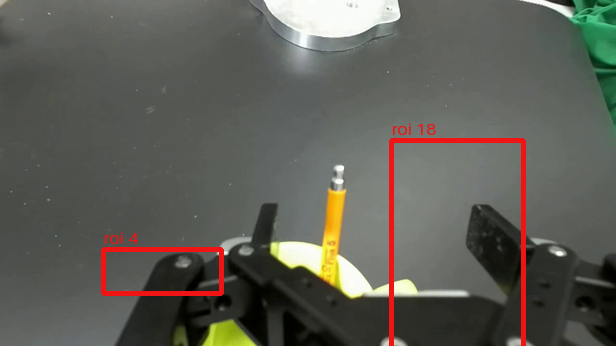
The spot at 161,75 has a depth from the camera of 362 mm.
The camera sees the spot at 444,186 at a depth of 323 mm.
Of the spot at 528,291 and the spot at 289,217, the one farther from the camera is the spot at 289,217.
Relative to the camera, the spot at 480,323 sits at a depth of 86 mm.
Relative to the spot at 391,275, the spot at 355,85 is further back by 110 mm.
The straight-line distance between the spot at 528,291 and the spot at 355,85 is 321 mm.
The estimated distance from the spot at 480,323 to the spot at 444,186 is 252 mm.
